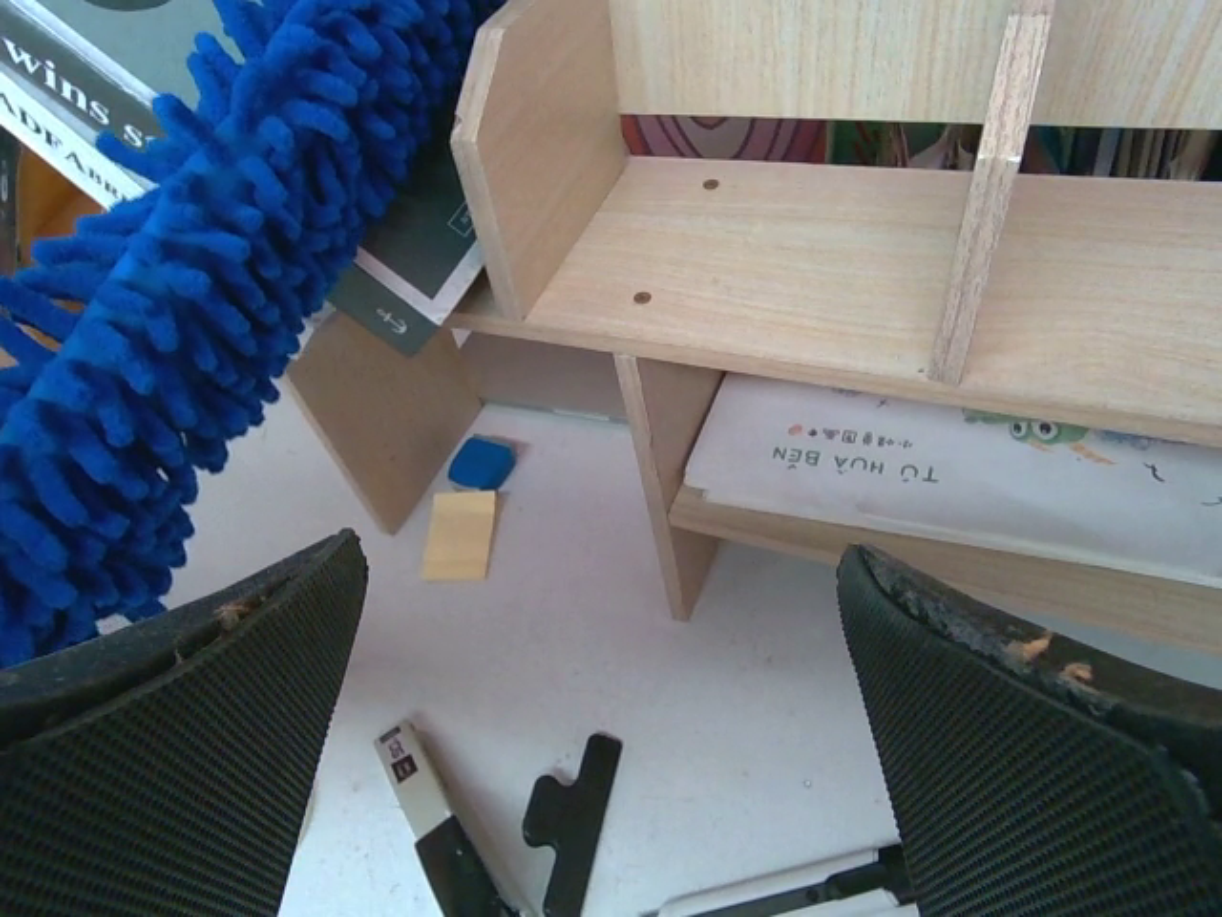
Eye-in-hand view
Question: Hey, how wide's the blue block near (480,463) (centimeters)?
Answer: About 5.3 centimeters

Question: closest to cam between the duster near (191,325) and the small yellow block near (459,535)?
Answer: The duster

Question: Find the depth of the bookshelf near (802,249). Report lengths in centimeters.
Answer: About 34.3 centimeters

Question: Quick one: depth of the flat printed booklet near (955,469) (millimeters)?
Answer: About 382 millimeters

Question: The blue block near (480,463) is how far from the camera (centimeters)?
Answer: About 61.6 centimeters

